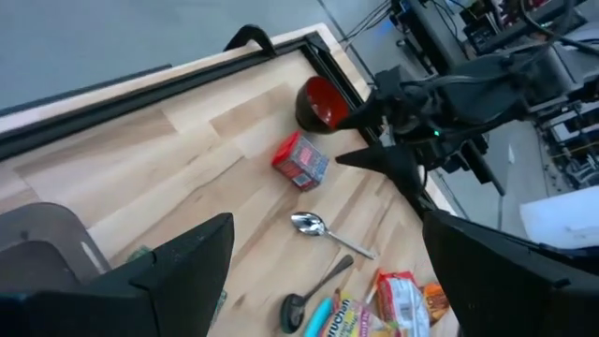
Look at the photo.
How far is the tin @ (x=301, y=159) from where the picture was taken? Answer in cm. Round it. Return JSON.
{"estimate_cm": 49}
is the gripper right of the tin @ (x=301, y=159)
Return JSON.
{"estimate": true}
